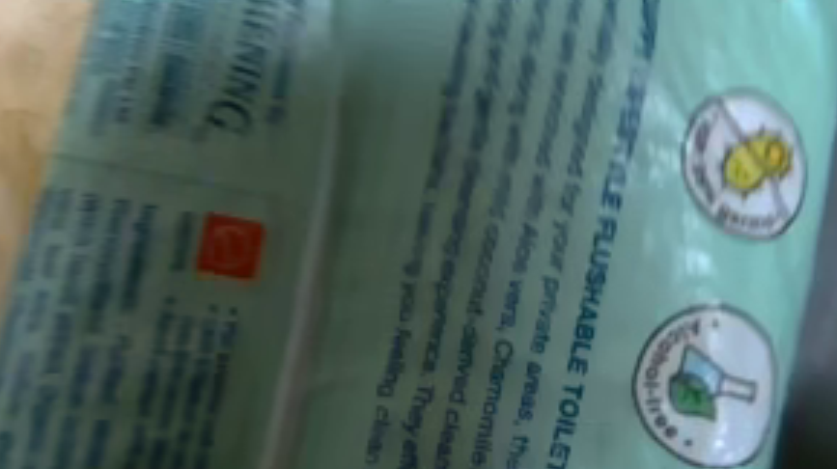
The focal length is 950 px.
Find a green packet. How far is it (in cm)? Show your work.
Location: (377, 415)
Endpoints: (24, 252), (796, 327)
Span in the image = √((796 - 24)² + (327 - 252)²) = 776 px
Real span ≈ 6.6 cm
Distance from the camera = focal length × real span / span in the image = 950 × 6.6 / 776 = 8.1 cm
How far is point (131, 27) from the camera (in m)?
0.08
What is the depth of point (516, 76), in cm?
8.0
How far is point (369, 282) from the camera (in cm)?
7.8
